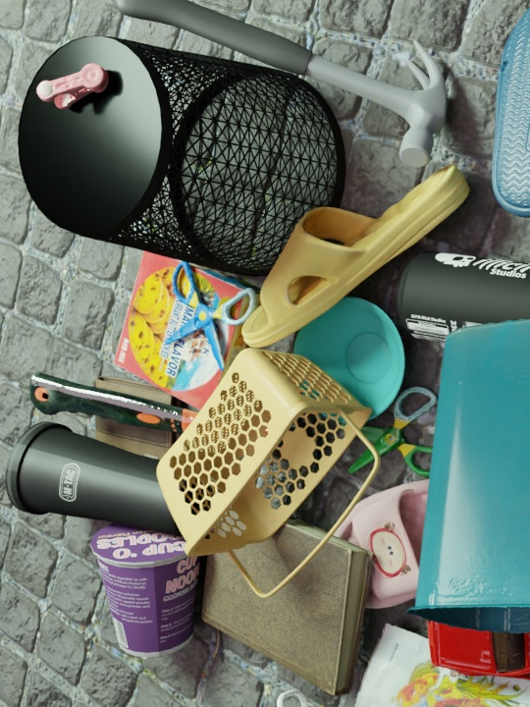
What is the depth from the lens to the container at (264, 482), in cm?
82.5
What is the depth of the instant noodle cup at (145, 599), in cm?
99.5
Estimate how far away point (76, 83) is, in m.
0.72
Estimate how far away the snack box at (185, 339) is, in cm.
98.4
